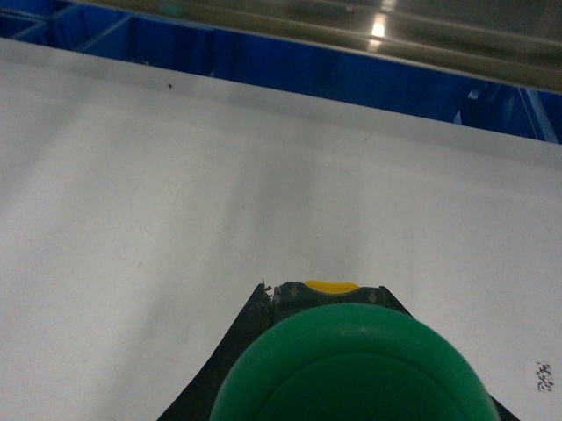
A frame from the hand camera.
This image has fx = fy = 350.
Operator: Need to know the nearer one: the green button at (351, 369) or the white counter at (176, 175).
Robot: green button
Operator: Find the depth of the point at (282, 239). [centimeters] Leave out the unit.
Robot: 27.4
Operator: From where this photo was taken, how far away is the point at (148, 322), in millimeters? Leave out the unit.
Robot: 233
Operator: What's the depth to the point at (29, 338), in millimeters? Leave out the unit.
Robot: 222
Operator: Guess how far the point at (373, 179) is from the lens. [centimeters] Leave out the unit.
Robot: 31.5
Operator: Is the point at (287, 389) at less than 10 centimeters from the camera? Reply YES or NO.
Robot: YES
